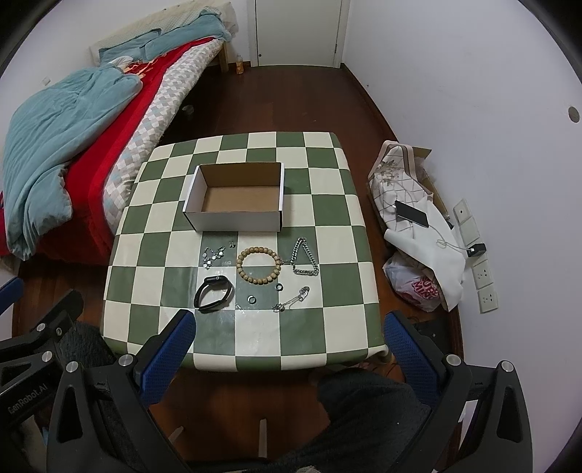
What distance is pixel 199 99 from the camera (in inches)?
57.38

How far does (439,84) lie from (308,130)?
0.840 metres

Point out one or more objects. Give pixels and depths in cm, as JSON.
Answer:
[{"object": "checkered table", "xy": [338, 327], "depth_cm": 36.6}, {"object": "open white cardboard box", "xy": [236, 218], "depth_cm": 39.4}]

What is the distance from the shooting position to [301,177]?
0.502 metres

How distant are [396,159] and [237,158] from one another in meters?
0.648

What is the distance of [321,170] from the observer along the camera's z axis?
51.5 cm

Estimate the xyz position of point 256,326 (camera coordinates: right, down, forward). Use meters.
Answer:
(-0.056, 0.135, 0.363)

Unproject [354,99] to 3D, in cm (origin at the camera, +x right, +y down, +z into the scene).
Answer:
(53.1, -120.8, 149.6)

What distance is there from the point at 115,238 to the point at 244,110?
134.0cm

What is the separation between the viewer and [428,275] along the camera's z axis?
2.147 feet

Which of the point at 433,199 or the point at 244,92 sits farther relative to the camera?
the point at 244,92

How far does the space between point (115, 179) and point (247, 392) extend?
0.816 meters

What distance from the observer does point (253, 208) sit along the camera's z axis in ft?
1.510

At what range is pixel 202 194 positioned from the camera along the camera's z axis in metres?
0.452

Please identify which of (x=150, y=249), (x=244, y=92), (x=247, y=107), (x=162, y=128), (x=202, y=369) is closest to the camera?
(x=202, y=369)

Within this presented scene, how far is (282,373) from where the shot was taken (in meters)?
0.703

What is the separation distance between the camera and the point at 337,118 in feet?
4.412

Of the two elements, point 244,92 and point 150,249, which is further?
point 244,92
